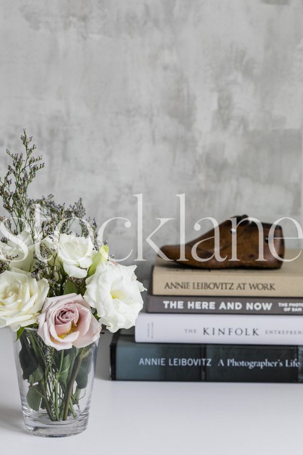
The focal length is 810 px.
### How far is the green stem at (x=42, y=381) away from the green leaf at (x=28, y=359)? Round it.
About 1 inch

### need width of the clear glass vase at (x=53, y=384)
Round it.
About 3 inches

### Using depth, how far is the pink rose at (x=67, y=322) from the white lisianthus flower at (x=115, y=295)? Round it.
About 2 inches

